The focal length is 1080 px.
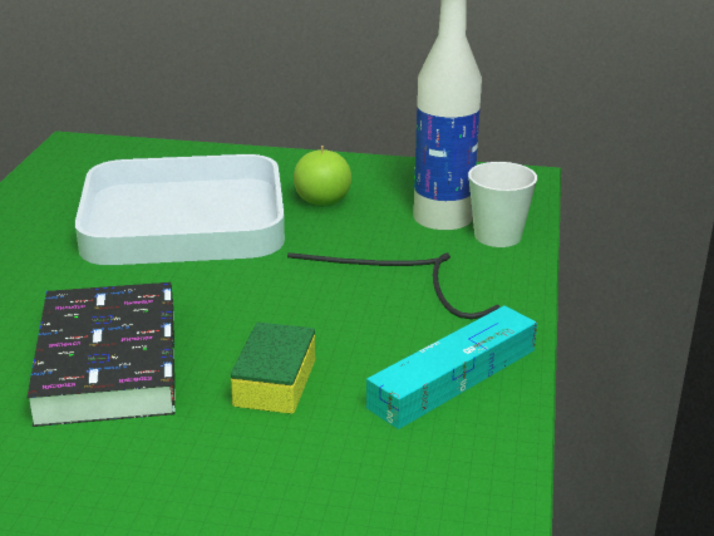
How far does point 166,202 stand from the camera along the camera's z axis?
141.7 centimetres

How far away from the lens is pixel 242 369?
102.3 cm

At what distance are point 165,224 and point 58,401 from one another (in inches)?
15.94

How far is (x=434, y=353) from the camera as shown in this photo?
3.464ft

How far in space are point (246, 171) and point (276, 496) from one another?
2.113ft

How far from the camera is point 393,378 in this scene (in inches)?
40.11

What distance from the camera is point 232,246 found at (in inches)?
50.54

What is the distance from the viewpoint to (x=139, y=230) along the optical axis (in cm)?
134.8

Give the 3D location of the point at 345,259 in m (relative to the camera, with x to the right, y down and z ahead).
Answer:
(-0.013, -0.010, 1.279)

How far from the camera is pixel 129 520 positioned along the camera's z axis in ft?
2.956

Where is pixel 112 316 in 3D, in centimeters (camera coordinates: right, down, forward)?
(-25.2, 5.0, 111.4)

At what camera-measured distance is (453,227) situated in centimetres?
135.9

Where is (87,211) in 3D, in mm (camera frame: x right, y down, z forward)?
(-339, -71, 1358)

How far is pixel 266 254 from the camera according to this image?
4.265 feet

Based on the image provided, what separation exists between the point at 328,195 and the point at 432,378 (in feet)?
1.402

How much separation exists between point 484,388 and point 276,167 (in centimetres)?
50.1

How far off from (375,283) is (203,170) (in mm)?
354

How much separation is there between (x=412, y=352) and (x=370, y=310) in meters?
0.091
